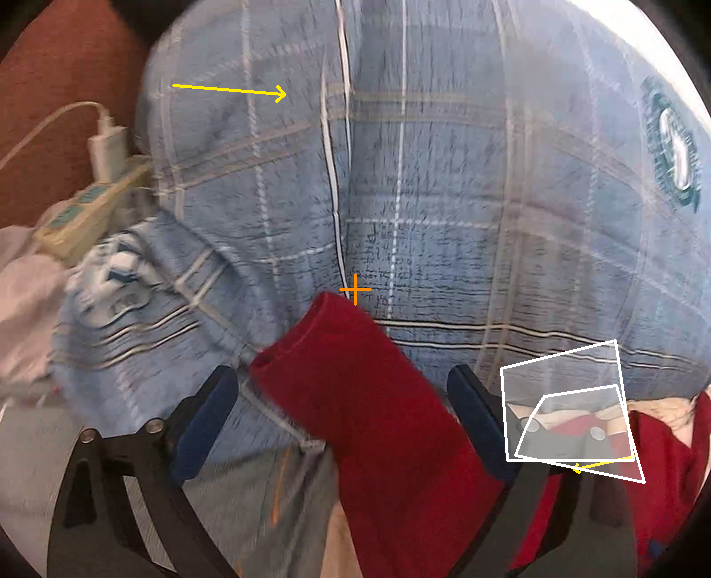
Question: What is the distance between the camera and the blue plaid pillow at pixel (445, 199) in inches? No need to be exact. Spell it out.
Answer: six inches

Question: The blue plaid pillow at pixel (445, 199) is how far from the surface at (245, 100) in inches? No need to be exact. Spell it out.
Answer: six inches

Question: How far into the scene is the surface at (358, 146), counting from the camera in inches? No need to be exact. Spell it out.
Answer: six inches

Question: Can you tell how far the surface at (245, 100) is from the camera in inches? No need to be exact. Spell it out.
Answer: six inches

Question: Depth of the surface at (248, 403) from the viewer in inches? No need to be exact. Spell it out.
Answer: six inches

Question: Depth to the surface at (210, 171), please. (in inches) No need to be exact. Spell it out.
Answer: six inches

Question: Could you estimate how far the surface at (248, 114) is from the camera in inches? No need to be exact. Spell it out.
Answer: six inches

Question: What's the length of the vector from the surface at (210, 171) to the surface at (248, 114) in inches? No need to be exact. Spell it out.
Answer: two inches

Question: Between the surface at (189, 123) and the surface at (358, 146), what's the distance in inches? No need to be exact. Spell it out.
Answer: five inches

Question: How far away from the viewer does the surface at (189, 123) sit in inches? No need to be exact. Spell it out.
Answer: six inches

